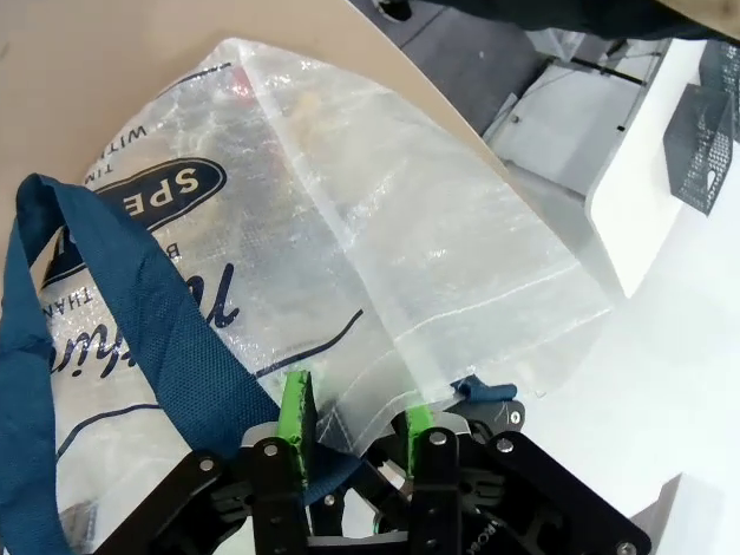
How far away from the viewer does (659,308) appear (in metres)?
1.013

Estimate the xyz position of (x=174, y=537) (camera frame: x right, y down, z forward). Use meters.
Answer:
(-0.044, 0.058, 0.076)

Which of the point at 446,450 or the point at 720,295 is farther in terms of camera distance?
the point at 720,295

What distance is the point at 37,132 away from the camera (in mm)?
250

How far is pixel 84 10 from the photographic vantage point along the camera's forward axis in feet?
0.736

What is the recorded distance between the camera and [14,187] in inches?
10.13

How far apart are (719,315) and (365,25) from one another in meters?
1.151

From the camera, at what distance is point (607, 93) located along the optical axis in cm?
144.4

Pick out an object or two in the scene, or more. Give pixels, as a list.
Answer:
- navy strap [132, 314]

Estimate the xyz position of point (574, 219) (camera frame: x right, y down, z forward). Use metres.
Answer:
(0.665, -0.192, 1.278)

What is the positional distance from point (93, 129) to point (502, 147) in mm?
1626

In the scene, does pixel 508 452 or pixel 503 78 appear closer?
pixel 508 452

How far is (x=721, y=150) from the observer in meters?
0.903

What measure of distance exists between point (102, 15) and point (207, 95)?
0.119 meters

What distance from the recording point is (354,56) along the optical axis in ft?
1.178

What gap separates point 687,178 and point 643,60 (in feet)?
4.470

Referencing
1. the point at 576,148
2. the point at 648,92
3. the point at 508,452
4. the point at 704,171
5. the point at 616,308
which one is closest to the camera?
the point at 508,452

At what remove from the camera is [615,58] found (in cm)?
184.0
